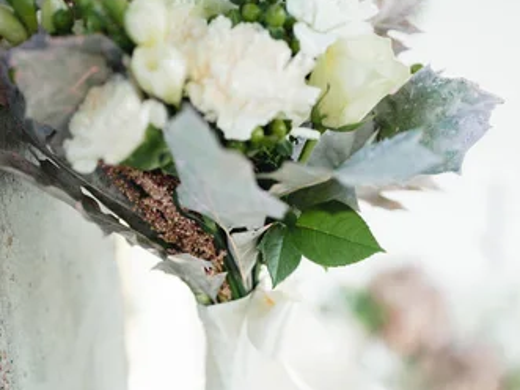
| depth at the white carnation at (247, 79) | 0.749 m |
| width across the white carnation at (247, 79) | 0.068 m |
